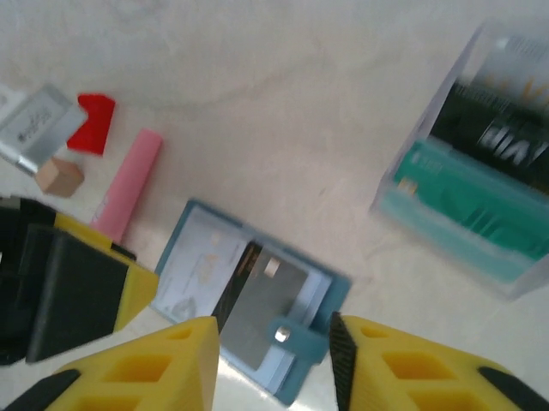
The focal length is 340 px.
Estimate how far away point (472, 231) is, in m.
0.201
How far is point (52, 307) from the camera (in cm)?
15.1
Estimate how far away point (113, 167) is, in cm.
35.1
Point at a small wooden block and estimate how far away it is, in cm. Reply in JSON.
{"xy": [60, 177], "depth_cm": 33.9}
